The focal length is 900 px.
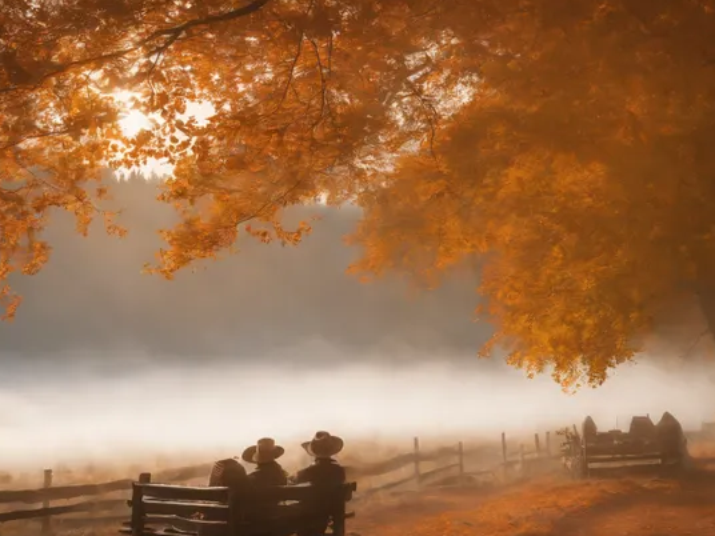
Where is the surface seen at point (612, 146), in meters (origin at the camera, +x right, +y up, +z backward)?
(4.19, 2.00, -14.65)

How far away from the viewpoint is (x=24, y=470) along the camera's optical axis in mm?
30145

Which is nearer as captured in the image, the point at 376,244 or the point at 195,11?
the point at 195,11

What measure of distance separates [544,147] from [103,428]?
43.6 meters

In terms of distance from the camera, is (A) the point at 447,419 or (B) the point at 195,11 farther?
(A) the point at 447,419

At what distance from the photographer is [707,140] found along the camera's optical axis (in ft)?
48.0

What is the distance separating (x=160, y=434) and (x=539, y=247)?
34.3 metres

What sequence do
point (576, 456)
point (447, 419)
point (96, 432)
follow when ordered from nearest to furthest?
point (576, 456) < point (96, 432) < point (447, 419)

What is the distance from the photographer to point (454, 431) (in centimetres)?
5450

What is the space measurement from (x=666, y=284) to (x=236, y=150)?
10156 mm

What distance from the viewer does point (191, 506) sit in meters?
12.3

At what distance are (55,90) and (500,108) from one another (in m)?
7.03

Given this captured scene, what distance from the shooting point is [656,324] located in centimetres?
3694

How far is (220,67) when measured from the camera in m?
13.5

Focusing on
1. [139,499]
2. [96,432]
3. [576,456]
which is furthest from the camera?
[96,432]

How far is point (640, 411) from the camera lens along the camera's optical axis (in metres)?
66.7

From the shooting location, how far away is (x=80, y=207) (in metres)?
14.6

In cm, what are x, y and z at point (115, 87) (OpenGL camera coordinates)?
(-342, 255, -1291)

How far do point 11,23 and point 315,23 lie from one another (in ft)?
12.0

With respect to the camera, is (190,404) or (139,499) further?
(190,404)

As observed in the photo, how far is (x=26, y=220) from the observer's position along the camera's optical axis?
46.9 feet

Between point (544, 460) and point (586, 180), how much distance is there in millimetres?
16126

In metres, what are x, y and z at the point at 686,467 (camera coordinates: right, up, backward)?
(8.81, -5.34, -23.68)
